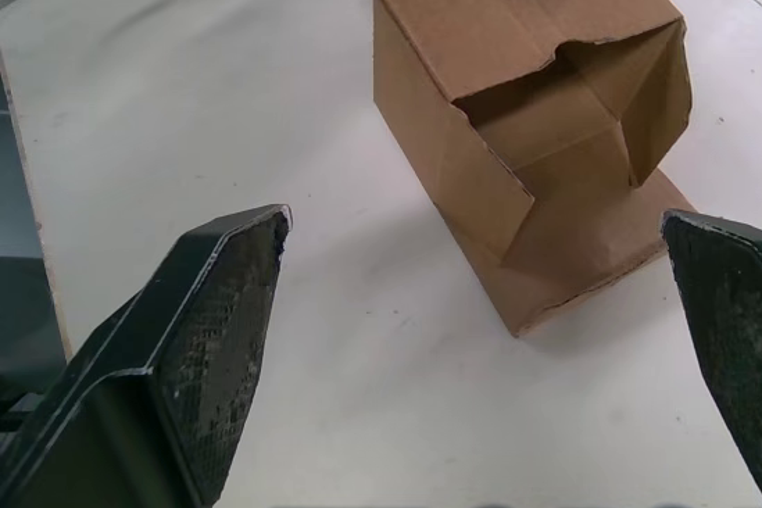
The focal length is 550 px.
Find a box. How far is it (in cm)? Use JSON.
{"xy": [572, 120], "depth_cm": 25.4}
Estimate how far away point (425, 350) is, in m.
0.193
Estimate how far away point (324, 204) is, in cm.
22.8
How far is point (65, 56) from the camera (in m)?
0.265
